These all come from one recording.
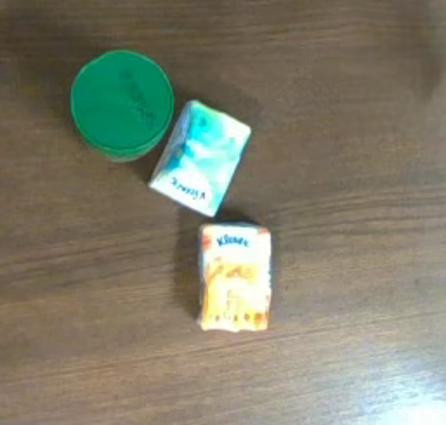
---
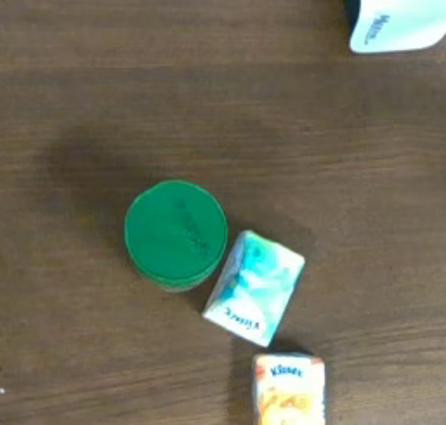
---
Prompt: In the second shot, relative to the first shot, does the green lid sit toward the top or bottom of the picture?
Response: bottom

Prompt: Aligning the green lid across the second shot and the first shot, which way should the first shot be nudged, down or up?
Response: down

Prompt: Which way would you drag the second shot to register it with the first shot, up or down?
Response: up

